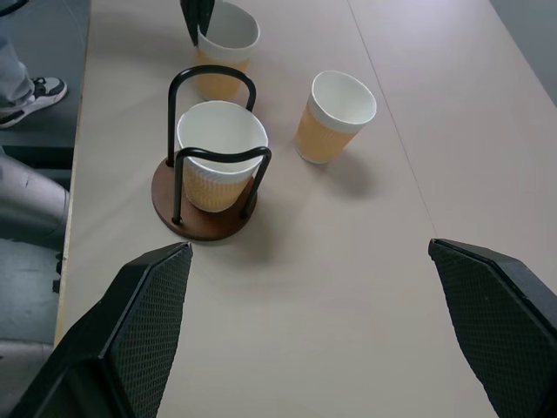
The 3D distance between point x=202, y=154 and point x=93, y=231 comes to 14.7 cm.
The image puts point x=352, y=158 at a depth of 43.7 cm.
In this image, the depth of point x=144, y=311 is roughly 7.1 cm.
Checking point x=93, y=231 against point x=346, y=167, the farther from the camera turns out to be point x=346, y=167.
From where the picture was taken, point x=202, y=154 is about 23.1 cm away.
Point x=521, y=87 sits 64.4 cm from the camera.
